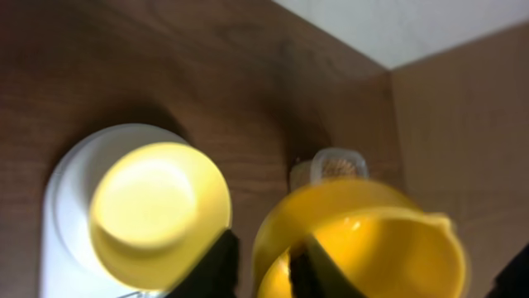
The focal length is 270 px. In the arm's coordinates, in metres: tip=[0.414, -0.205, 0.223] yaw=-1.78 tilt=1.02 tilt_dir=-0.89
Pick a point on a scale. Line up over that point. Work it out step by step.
Scale: at (74, 276)
Spot straight below the gripper: (105, 229)
Gap right in the picture ≈ -0.011 m
Gap up in the picture ≈ -0.037 m
Picture right, in the arm's axes = (cos(yaw), sin(yaw)) = (cos(-1.78), sin(-1.78)) = (-0.208, -0.978)
Picture up, in the arm's axes = (-sin(yaw), cos(yaw)) = (0.978, -0.208)
Move = gap right * picture right + gap up * picture up = -0.011 * (-0.208, -0.978) + (-0.037) * (0.978, -0.208) = (-0.034, 0.018) m
Goal = tip + move = (0.414, -0.205) + (-0.034, 0.018) = (0.380, -0.187) m
Length of the move = sqrt((-0.034)^2 + 0.018^2) = 0.038 m
Lined up before the move (within 0.02 m)? 0.038 >= 0.02, so no
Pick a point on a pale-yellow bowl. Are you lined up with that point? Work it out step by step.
Pale-yellow bowl: at (160, 207)
Spot straight below the gripper: (105, 229)
Gap right in the picture ≈ 0.047 m
Gap up in the picture ≈ 0.021 m
Picture right, in the arm's axes = (cos(yaw), sin(yaw)) = (cos(-1.78), sin(-1.78)) = (-0.208, -0.978)
Picture up, in the arm's axes = (-sin(yaw), cos(yaw)) = (0.978, -0.208)
Move = gap right * picture right + gap up * picture up = 0.047 * (-0.208, -0.978) + 0.021 * (0.978, -0.208) = (0.011, -0.050) m
Goal = tip + move = (0.414, -0.205) + (0.011, -0.050) = (0.425, -0.255) m
Length of the move = sqrt(0.011^2 + (-0.050)^2) = 0.051 m
Lined up (within 0.02 m)? 0.051 >= 0.02, so no
